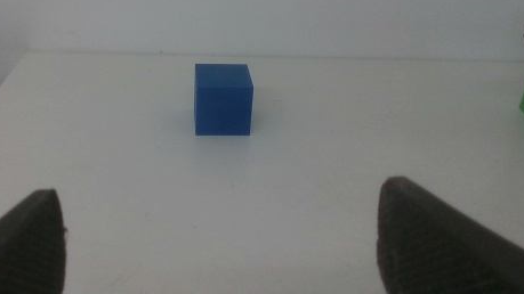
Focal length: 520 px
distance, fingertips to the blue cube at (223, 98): 348 millimetres
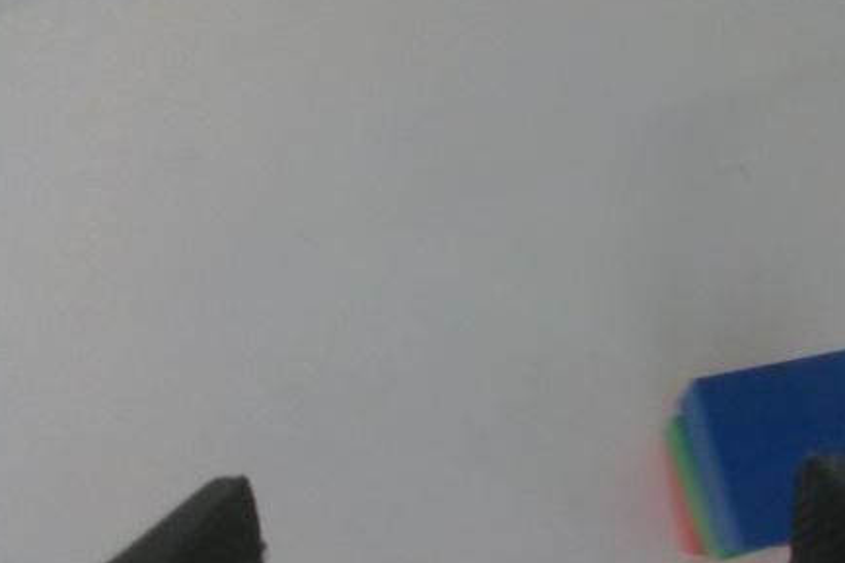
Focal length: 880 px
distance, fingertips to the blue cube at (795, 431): 153 millimetres
